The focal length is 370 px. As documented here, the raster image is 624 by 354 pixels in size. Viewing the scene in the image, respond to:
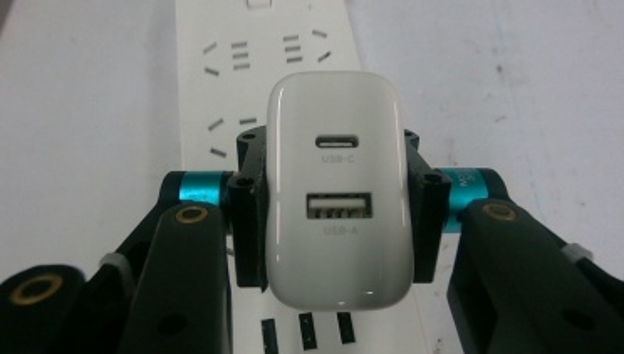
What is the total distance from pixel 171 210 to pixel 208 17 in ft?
0.446

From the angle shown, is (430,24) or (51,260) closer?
(51,260)

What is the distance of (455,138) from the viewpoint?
0.194 metres

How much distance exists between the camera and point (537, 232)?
0.071 meters

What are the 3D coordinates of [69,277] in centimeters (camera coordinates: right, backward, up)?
(-3.9, -5.6, -1.6)

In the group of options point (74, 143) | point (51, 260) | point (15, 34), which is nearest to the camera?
point (51, 260)

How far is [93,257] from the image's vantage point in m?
0.167

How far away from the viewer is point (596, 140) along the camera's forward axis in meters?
0.197

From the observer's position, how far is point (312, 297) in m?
0.086

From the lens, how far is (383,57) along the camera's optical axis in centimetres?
21.1

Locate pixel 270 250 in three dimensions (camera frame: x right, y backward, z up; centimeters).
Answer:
(-1.0, -8.8, -1.8)

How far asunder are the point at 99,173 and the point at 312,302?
0.147 meters

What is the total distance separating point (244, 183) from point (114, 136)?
0.449ft

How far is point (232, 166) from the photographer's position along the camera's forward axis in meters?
0.153

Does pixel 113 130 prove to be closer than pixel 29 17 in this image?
Yes

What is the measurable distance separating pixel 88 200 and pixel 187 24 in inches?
3.96

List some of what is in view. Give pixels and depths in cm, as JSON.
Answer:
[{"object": "white charger", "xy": [338, 183], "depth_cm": 9.1}]

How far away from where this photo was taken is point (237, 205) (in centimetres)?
8.3
